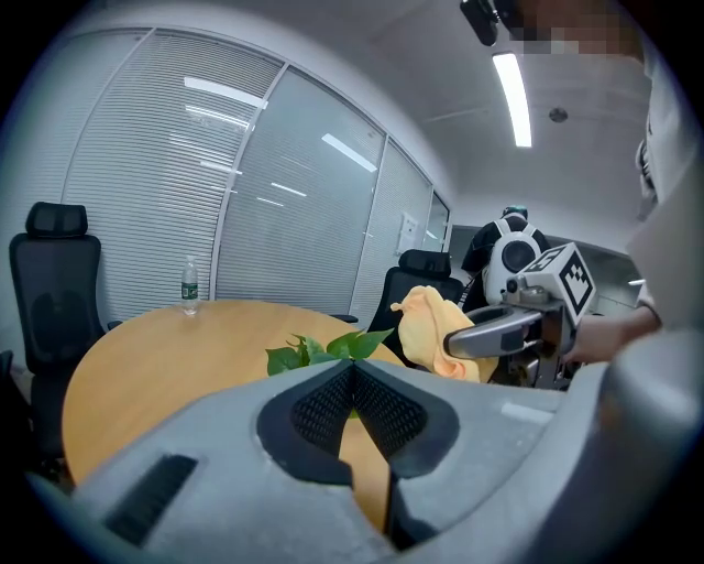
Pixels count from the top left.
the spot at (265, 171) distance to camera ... 0.827 m.
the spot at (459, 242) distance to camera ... 2.798 m.
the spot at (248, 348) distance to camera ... 0.436 m.
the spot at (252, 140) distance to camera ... 0.718 m.
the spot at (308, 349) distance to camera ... 0.237 m.
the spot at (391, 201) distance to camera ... 1.593 m.
